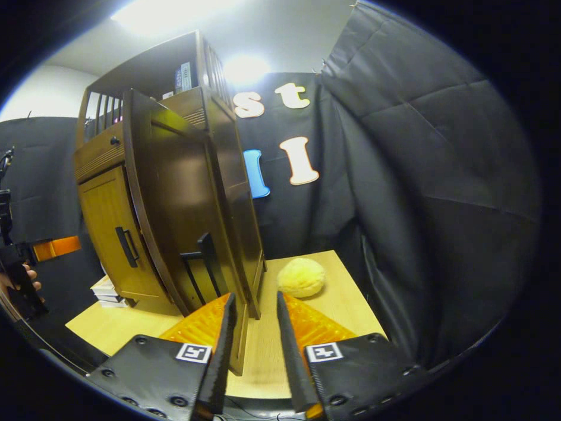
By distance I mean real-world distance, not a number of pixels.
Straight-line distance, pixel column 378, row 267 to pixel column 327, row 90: 51.6 inches.
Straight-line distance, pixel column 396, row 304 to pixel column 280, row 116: 55.6 inches.
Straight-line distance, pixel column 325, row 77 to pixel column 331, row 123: 16.3 inches.
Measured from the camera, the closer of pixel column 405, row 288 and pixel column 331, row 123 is pixel column 405, row 288.
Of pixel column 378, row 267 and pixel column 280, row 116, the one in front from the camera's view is pixel column 378, row 267.
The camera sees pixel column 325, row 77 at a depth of 38.7 inches.
